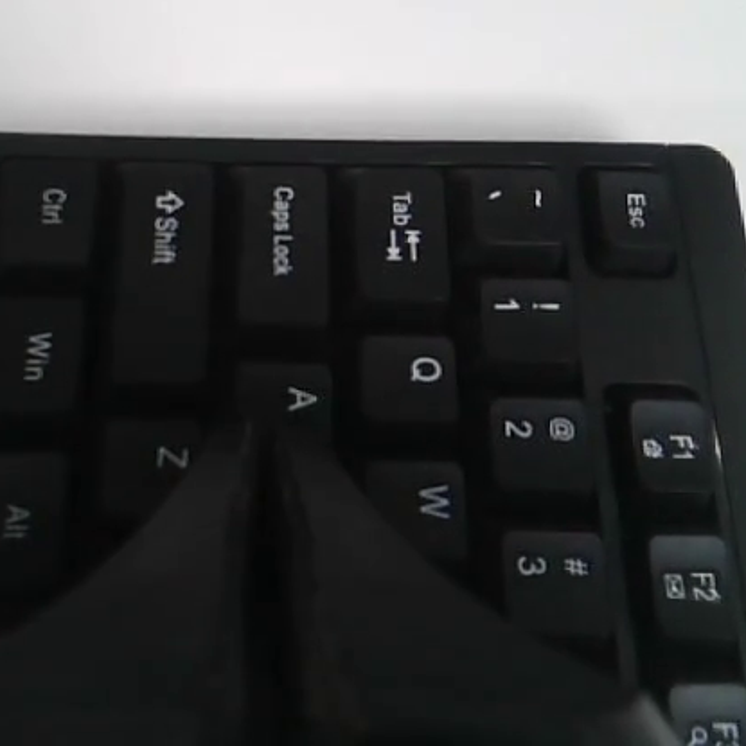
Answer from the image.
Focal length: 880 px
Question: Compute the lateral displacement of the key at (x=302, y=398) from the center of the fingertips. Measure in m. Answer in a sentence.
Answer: With respect to the gripper tips, the lateral displacement of the key at (x=302, y=398) is 0.006m right.

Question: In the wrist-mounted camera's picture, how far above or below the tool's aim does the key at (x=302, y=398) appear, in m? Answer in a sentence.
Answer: Relative to where the jaws point in the wrist view, the key at (x=302, y=398) is 0.011m up.

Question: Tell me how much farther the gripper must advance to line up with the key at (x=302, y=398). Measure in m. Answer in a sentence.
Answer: Along where the gripper points, the separation between its tips and the key at (x=302, y=398) is 0.016m.

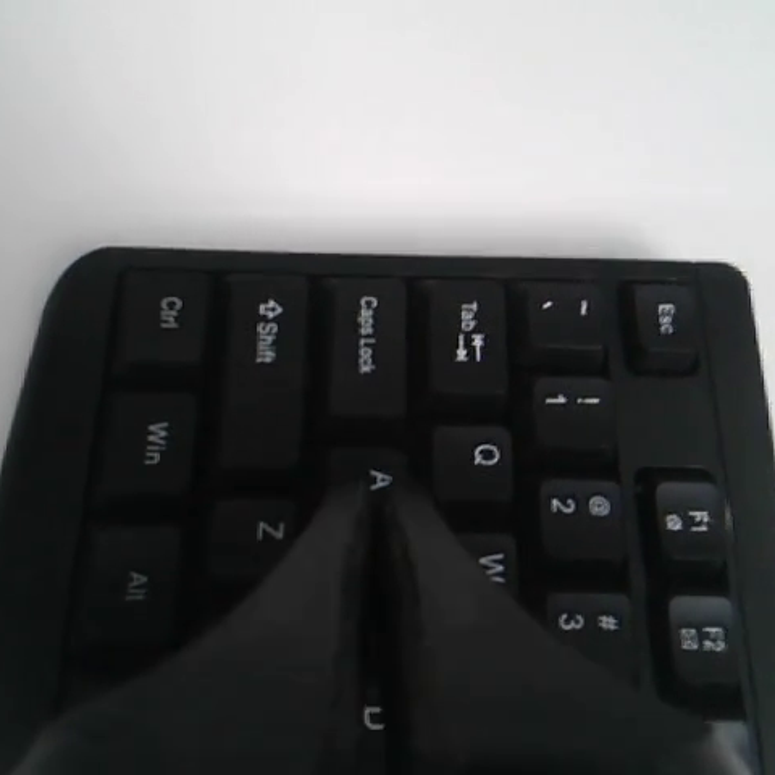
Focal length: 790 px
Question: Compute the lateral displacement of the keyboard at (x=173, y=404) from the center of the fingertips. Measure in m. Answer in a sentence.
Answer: With respect to the gripper tips, the lateral displacement of the keyboard at (x=173, y=404) is 0.036m left.

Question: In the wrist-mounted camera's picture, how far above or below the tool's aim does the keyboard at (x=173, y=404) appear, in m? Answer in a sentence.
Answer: Relative to where the jaws point in the wrist view, the keyboard at (x=173, y=404) is 0.015m up.

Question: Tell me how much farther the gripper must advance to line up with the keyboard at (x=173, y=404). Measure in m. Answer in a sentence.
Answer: Along where the gripper points, the separation between its tips and the keyboard at (x=173, y=404) is 0.030m.

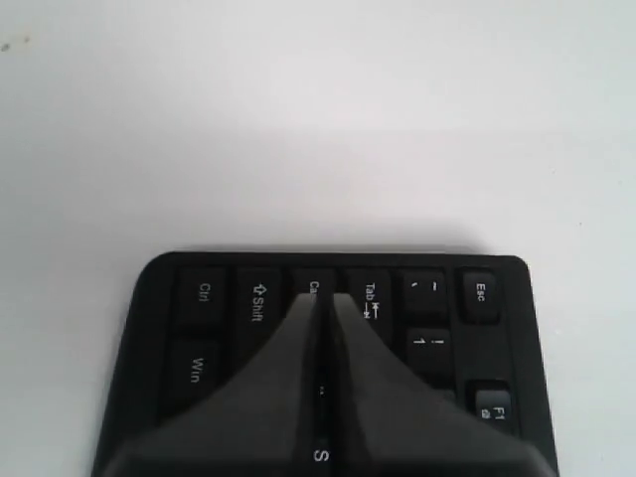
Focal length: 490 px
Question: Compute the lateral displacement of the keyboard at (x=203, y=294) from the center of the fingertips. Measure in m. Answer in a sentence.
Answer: With respect to the gripper tips, the lateral displacement of the keyboard at (x=203, y=294) is 0.040m left.

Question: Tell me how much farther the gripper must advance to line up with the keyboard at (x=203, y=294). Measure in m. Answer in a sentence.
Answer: Along where the gripper points, the separation between its tips and the keyboard at (x=203, y=294) is 0.046m.

